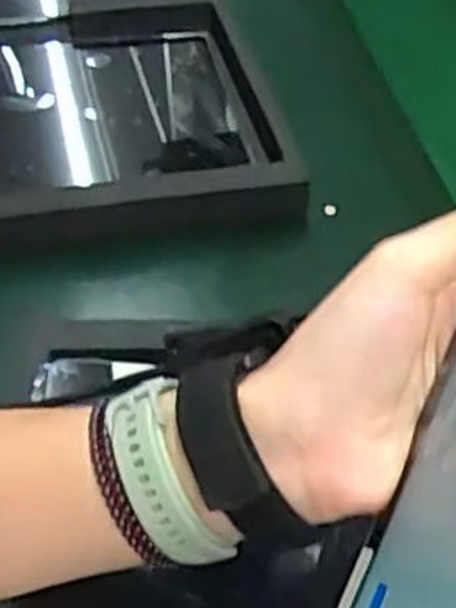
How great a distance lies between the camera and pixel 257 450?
27.0 cm

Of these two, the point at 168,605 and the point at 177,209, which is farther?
the point at 177,209

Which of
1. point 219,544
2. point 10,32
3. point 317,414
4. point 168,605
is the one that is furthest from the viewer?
point 10,32

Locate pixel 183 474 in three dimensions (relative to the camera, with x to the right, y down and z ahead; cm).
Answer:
(-1.4, 5.4, 28.4)

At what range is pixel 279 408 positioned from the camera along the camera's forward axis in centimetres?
26.9

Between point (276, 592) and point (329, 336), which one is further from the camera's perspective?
point (276, 592)

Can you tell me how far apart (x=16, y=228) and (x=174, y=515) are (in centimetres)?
26.9

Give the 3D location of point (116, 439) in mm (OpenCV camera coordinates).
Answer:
(-36, 44, 290)

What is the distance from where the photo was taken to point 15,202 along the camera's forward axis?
51.0cm

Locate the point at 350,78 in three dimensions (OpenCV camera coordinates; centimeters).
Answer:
(10.0, -18.5, 73.2)

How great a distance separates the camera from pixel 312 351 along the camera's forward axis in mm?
270

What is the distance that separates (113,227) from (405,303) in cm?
28.9

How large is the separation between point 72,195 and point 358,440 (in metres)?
0.29

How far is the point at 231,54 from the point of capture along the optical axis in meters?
0.63

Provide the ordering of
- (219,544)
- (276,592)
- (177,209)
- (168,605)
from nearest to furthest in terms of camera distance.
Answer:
(219,544)
(168,605)
(276,592)
(177,209)

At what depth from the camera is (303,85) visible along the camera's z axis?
2.432ft

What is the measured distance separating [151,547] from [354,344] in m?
0.10

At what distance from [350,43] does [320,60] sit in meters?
0.03

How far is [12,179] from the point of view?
548 millimetres

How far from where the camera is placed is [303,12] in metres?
0.75

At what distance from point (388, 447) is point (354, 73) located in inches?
20.29

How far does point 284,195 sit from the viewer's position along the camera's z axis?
0.54 metres

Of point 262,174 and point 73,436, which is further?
point 262,174
